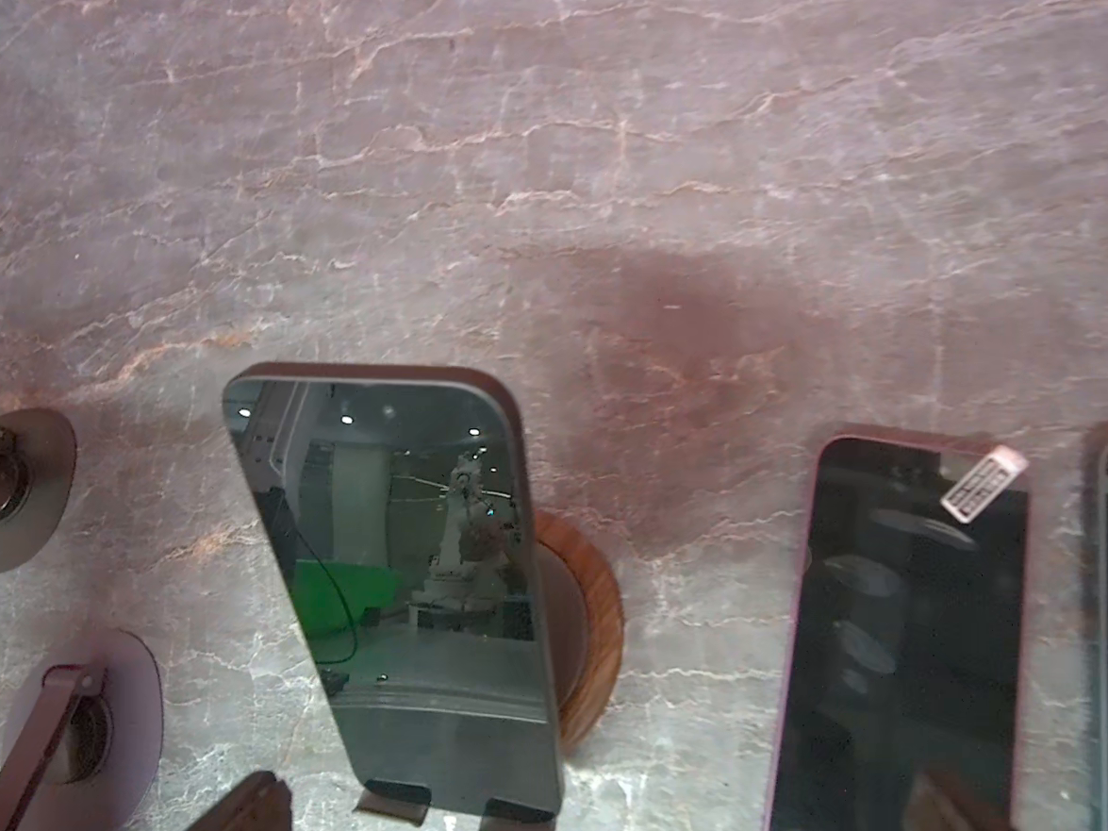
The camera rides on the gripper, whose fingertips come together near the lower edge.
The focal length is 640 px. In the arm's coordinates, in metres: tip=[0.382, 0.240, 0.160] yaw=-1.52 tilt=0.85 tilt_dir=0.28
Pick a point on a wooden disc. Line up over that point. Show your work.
Wooden disc: pixel (555, 532)
Where the gripper would land: (683, 744)
Error right in the image: about -0.045 m
Error up in the image: about 0.072 m
Image right, in the arm's axes = (cos(yaw), sin(yaw)) = (cos(-1.52), sin(-1.52)) = (0.051, -0.999)
Image up, in the arm's axes = (-sin(yaw), cos(yaw)) = (0.999, 0.051)
Move = error right * image right + error up * image up = -0.045 * (0.051, -0.999) + 0.072 * (0.999, 0.051) = (0.070, 0.049) m
Goal = tip + move = (0.382, 0.240) + (0.070, 0.049) = (0.452, 0.289) m
Length of the move = sqrt(0.070^2 + 0.049^2) = 0.085 m
Lined up before the move (within 0.02 m)? 0.085 >= 0.02, so no
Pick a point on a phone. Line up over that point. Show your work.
Phone: pixel (908, 631)
Where the gripper would land: (683, 744)
Error right in the image: about 0.078 m
Error up in the image: about 0.033 m
Image right, in the arm's axes = (cos(yaw), sin(yaw)) = (cos(-1.52), sin(-1.52)) = (0.051, -0.999)
Image up, in the arm's axes = (-sin(yaw), cos(yaw)) = (0.999, 0.051)
Move = error right * image right + error up * image up = 0.078 * (0.051, -0.999) + 0.033 * (0.999, 0.051) = (0.037, -0.076) m
Goal = tip + move = (0.382, 0.240) + (0.037, -0.076) = (0.419, 0.164) m
Length of the move = sqrt(0.037^2 + (-0.076)^2) = 0.085 m
Lined up before the move (within 0.02 m)? 0.085 >= 0.02, so no
